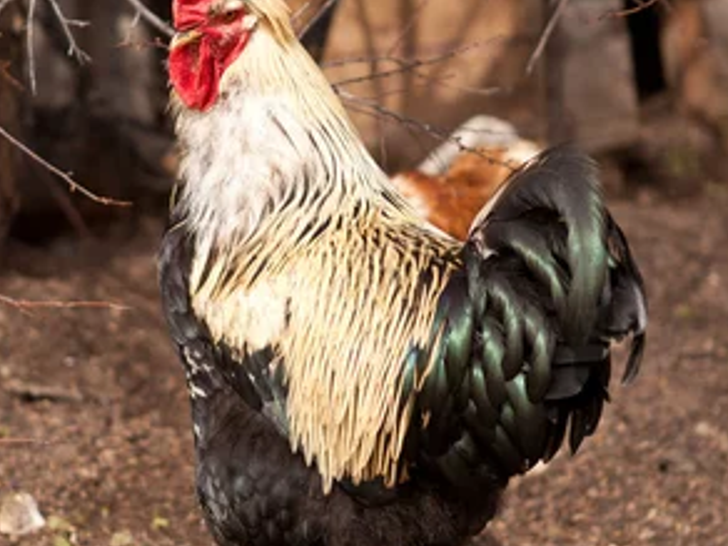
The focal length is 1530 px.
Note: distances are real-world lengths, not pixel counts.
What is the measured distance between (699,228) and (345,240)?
3806 millimetres

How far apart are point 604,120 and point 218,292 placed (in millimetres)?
4237

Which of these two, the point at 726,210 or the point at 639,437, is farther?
the point at 726,210

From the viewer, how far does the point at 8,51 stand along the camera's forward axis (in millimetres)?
5186

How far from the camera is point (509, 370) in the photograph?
360 centimetres

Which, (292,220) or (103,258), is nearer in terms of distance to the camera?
(292,220)

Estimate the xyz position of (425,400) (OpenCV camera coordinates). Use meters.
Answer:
(0.14, 0.30, 3.71)

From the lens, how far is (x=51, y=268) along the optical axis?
654cm

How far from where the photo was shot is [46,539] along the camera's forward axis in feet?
15.4

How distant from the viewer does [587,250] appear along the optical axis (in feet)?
11.3

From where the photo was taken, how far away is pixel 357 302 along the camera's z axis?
3.81 m

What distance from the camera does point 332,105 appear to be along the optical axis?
159 inches

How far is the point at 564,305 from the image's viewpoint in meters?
3.50

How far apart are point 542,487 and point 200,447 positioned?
175 centimetres

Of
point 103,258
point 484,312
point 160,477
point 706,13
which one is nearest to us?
point 484,312

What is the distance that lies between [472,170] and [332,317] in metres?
1.66

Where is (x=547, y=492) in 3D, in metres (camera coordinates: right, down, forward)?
(0.62, 0.75, 5.34)

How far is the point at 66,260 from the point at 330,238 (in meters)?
3.04

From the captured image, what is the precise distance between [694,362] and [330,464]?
8.82 ft

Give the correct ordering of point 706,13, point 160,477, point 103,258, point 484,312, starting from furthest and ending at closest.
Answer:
point 706,13, point 103,258, point 160,477, point 484,312

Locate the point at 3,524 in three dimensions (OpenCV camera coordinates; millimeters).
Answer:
(-1115, 781, 4721)

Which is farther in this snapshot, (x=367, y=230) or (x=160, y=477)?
(x=160, y=477)

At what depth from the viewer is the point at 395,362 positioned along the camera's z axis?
375 cm
